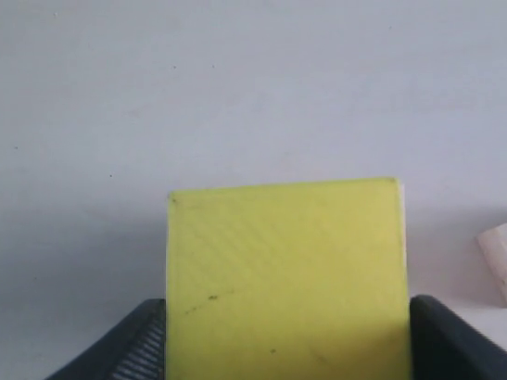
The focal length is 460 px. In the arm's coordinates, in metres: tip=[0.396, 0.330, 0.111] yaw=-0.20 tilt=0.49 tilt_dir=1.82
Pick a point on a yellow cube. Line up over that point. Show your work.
Yellow cube: at (289, 340)
Where the gripper would land: (289, 332)
Offset right in the picture: about 0.003 m
Offset up in the picture: about 0.001 m
Picture right, in the arm's axes = (cos(yaw), sin(yaw)) = (cos(-0.20), sin(-0.20)) = (0.980, -0.199)
Picture up, in the arm's axes = (-sin(yaw), cos(yaw)) = (0.199, 0.980)
Move = offset right * picture right + offset up * picture up = 0.003 * (0.980, -0.199) + 0.001 * (0.199, 0.980) = (0.003, 0.000) m
New position = tip + move = (0.396, 0.330) + (0.003, 0.000) = (0.399, 0.330) m
Distance to move = sqrt(0.003^2 + 0.000^2) = 0.003 m
Lined up to begin with (within 0.02 m)? 0.003 < 0.02, so yes
